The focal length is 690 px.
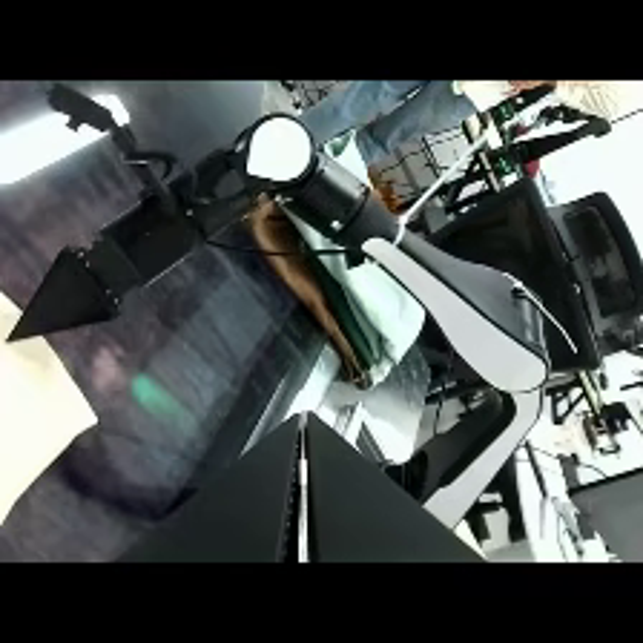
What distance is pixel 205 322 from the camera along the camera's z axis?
793mm

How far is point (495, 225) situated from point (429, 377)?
0.584 metres

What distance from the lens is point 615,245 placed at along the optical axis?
167.4cm

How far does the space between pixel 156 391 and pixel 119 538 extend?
151 mm

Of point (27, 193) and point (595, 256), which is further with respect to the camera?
point (595, 256)

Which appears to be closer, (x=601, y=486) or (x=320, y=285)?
(x=320, y=285)

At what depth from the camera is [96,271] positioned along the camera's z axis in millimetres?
521

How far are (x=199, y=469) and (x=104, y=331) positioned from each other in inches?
6.91

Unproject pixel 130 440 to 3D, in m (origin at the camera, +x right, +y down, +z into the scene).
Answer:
(-0.158, 0.101, 0.644)

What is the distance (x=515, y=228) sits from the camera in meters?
1.708

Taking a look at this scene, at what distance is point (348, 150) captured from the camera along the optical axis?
1.011 m

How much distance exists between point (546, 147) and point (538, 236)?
1.160 m

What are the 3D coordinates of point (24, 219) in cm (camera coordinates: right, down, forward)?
(-24.5, -10.0, 61.3)

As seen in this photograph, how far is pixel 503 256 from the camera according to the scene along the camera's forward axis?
1.731m

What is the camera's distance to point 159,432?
0.680m

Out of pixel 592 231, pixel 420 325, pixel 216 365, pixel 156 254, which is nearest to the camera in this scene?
pixel 156 254

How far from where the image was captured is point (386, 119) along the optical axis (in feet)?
8.392

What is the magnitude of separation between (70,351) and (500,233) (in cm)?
135.9

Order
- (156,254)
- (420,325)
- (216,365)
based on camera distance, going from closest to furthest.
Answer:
(156,254) → (216,365) → (420,325)

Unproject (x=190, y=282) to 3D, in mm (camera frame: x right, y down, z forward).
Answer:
(-125, -57, 794)

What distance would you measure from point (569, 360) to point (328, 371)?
2.895 feet

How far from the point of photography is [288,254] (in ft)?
3.196

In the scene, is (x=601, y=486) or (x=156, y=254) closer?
(x=156, y=254)
